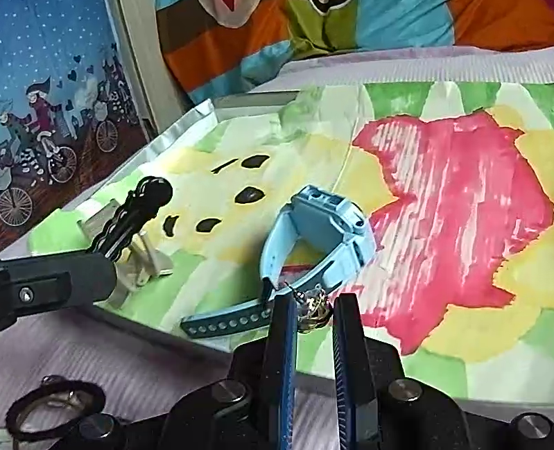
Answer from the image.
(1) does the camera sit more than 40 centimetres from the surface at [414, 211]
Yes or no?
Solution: No
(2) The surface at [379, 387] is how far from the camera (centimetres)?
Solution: 8.3 centimetres
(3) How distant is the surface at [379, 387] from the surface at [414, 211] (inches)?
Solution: 7.5 inches
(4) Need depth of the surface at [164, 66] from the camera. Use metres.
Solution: 1.350 metres
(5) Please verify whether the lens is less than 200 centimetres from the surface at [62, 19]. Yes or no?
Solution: Yes
